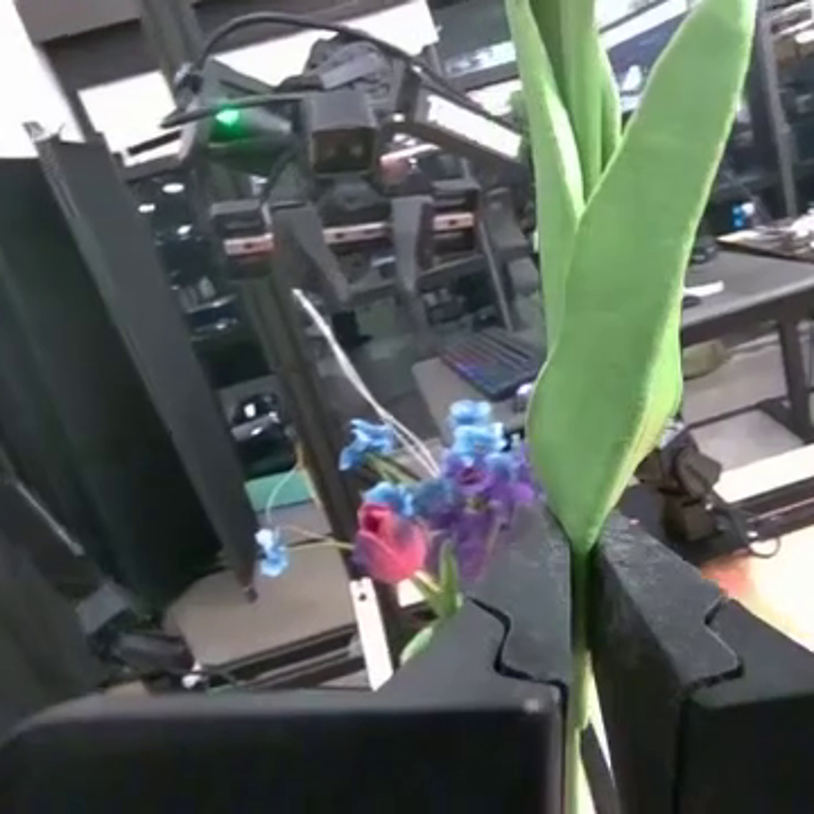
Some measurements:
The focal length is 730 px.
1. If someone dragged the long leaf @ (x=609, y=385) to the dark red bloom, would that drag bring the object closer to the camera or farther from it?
farther
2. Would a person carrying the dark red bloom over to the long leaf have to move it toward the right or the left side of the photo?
right
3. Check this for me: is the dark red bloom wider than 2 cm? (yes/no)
yes
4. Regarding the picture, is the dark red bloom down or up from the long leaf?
down
